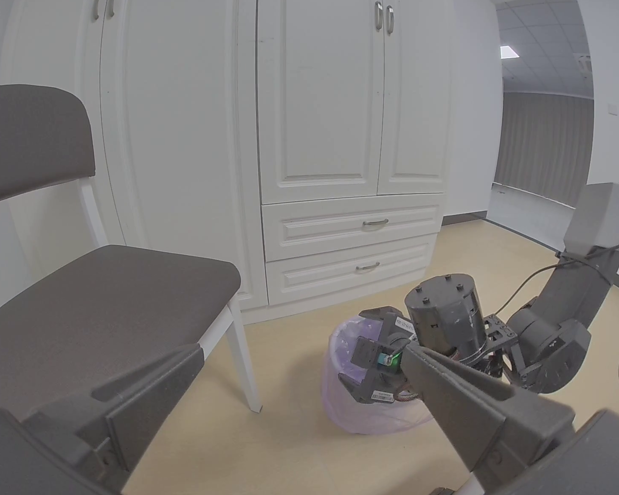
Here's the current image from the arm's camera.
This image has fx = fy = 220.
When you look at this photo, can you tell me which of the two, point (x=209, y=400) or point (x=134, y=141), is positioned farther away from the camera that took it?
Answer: point (x=209, y=400)
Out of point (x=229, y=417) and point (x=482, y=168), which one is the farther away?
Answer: point (x=482, y=168)
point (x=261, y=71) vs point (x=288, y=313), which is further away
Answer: point (x=288, y=313)
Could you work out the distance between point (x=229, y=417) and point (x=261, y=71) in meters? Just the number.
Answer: 0.894
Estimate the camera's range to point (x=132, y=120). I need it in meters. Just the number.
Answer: 0.387
